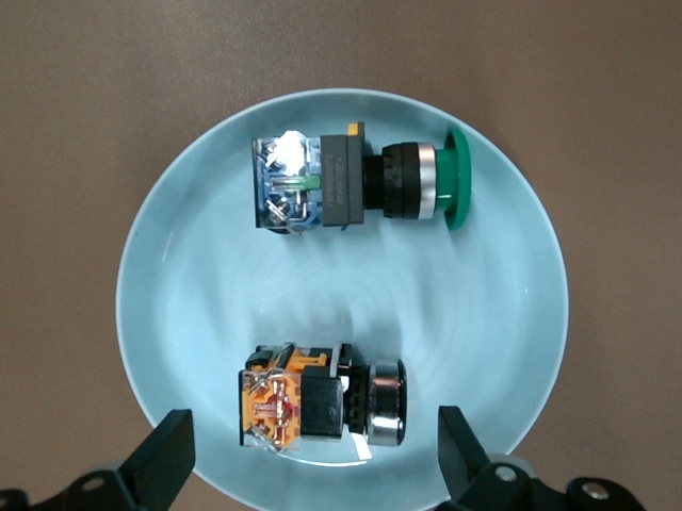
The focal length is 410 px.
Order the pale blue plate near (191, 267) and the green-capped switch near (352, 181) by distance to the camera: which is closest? the green-capped switch
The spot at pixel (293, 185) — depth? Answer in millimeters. I'd estimate 151mm.
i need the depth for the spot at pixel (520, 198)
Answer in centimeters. The camera is 16.3cm from the spot at pixel (520, 198).
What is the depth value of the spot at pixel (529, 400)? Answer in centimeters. That's 17.8cm.
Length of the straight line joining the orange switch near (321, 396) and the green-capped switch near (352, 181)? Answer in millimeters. approx 84mm
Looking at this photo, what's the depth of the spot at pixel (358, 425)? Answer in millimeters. I'd estimate 168mm.
